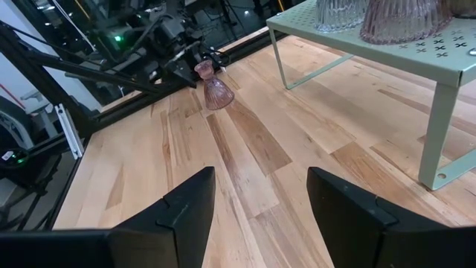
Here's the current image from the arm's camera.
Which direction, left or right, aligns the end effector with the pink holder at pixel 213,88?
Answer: left
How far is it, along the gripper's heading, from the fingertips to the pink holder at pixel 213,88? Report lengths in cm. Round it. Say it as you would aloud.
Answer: forty-three centimetres
